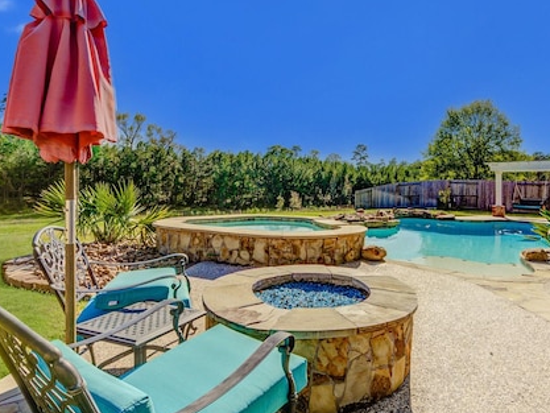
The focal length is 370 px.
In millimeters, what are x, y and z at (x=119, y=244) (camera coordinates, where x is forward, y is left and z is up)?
(8134, 3138, -798)

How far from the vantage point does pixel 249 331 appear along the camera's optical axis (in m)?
2.38

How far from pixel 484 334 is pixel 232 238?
452 cm

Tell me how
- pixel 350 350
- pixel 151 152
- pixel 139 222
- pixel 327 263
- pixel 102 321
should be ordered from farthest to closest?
1. pixel 151 152
2. pixel 139 222
3. pixel 327 263
4. pixel 102 321
5. pixel 350 350

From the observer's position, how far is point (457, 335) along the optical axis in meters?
3.38

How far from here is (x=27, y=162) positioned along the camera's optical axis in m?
20.2

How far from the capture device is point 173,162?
19.3 meters

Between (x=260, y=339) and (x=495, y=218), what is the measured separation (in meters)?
15.3

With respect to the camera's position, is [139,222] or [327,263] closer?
[327,263]

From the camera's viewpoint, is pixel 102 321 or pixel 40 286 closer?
pixel 102 321

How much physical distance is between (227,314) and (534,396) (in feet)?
7.23

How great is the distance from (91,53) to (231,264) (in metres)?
4.94

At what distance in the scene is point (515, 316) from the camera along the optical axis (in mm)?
3793

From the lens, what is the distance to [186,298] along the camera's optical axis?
10.6 ft

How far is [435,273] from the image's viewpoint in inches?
228

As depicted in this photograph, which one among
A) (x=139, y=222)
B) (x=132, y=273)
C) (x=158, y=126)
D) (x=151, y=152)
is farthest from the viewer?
(x=158, y=126)

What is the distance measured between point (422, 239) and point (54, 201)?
32.0ft

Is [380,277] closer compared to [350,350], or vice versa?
[350,350]

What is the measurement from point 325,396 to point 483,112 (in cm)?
2803

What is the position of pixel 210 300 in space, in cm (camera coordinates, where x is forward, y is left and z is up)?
(290, 47, -72)

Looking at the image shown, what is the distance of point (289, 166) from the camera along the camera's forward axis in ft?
67.4

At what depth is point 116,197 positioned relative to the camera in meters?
8.90

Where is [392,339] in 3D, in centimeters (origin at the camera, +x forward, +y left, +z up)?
(242, -80, -90)
